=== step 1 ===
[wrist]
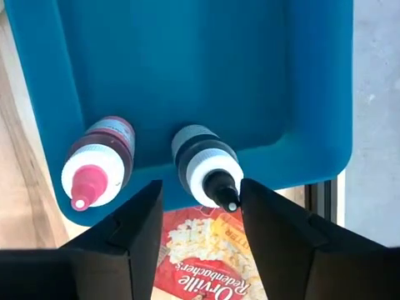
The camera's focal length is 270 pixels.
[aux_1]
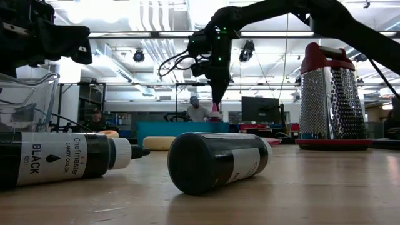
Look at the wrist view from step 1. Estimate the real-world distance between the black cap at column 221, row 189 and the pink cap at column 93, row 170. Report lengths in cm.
roughly 6.0 cm

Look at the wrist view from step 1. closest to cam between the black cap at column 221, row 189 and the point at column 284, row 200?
the point at column 284, row 200

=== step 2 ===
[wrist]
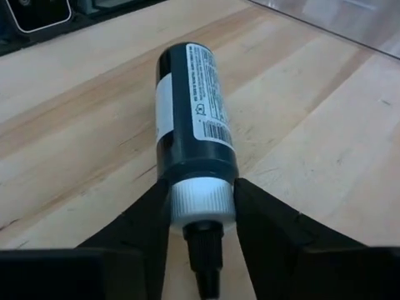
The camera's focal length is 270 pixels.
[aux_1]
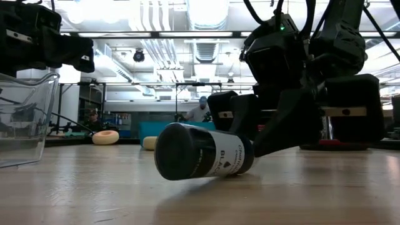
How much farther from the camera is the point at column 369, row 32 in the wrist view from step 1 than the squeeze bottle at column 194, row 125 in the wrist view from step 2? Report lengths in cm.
106.9 cm

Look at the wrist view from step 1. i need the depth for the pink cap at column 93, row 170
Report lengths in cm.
roughly 12.3 cm

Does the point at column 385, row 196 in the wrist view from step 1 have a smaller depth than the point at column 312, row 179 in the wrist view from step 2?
no

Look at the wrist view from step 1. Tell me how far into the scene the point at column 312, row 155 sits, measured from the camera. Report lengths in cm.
roughly 21.0 cm

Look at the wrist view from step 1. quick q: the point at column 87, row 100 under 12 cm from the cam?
no

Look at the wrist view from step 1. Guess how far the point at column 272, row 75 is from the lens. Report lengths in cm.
roughly 22.8 cm

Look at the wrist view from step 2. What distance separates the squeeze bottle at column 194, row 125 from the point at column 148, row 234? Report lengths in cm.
roughly 6.6 cm

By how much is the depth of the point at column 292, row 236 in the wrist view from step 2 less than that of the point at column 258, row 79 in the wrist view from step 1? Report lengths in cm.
16.1 cm

